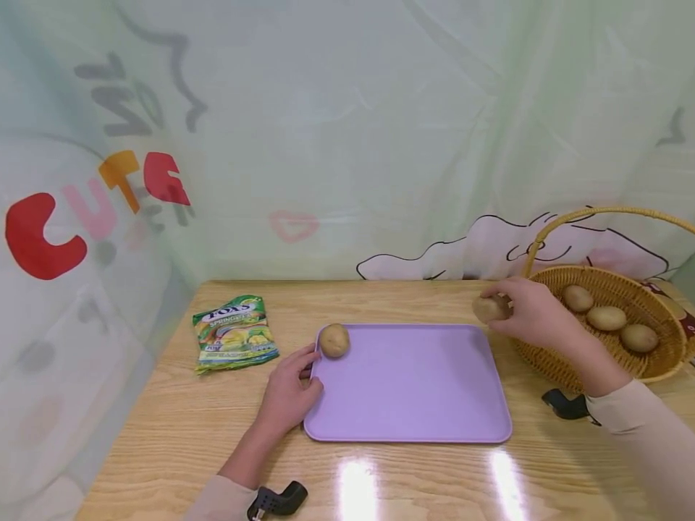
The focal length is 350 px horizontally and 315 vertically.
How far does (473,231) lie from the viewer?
0.658 m

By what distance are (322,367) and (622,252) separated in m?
0.602

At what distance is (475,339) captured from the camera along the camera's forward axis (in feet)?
1.950

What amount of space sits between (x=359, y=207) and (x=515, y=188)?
0.255m

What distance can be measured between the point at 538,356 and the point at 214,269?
0.607 meters

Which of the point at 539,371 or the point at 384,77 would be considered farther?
the point at 539,371

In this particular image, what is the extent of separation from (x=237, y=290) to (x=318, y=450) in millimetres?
394

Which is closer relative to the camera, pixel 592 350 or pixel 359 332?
pixel 592 350

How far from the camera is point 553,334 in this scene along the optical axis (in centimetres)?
40.1

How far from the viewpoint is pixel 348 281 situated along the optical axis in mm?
750

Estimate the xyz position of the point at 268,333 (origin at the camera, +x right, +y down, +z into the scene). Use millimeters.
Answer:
(-141, 145, 634)

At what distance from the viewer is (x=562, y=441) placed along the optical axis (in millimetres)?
471

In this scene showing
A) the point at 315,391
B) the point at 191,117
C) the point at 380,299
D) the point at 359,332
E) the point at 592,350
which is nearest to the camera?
the point at 592,350

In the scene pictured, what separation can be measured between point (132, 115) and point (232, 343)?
405 mm

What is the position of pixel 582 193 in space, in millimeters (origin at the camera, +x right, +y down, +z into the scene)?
(370, -116, 523)

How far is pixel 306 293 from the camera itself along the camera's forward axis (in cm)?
73.0

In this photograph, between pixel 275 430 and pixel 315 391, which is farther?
pixel 315 391

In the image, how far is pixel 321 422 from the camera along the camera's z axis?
1.690 feet

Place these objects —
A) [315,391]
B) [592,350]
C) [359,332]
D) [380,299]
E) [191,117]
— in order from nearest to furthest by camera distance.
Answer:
1. [592,350]
2. [191,117]
3. [315,391]
4. [359,332]
5. [380,299]

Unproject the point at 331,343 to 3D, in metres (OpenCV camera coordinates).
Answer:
(-0.027, 0.154, 0.582)

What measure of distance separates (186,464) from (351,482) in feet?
0.761

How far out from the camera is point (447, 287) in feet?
2.329

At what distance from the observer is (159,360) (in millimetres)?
623
